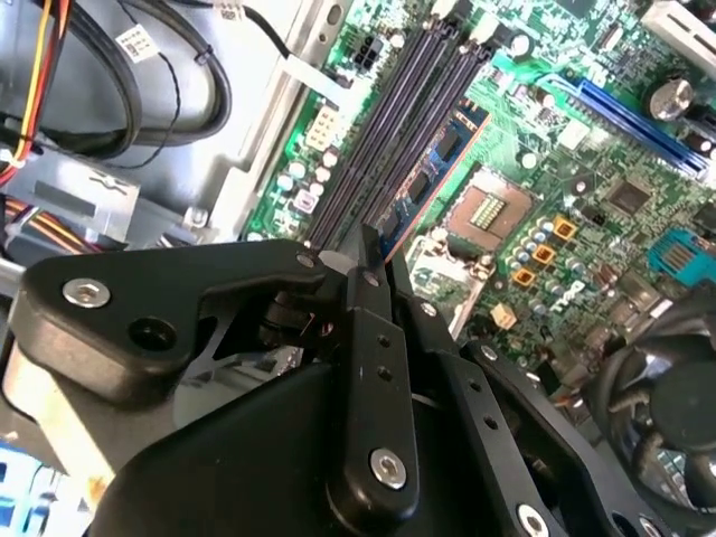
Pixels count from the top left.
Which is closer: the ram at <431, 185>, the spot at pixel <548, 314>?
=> the ram at <431, 185>
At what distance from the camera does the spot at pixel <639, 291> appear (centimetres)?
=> 27.1 centimetres
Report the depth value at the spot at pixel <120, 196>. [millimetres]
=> 201 millimetres
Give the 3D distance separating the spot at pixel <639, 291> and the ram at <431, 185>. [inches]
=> 8.1 inches
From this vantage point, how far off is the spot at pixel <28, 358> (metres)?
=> 0.066 metres
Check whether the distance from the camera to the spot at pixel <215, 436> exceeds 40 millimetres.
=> yes
